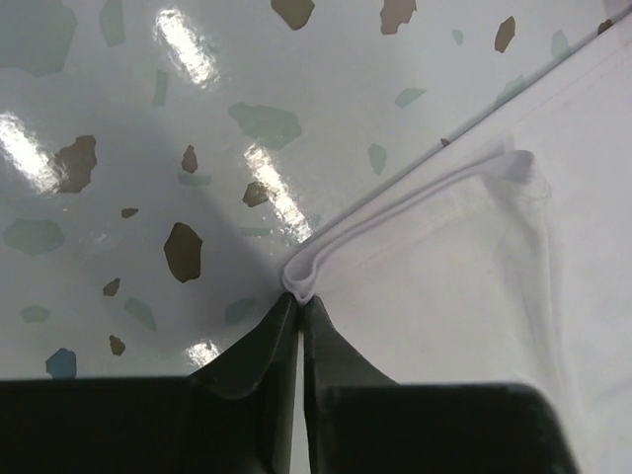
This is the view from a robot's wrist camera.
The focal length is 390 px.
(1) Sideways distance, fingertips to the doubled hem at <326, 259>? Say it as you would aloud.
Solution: Right by one centimetre.
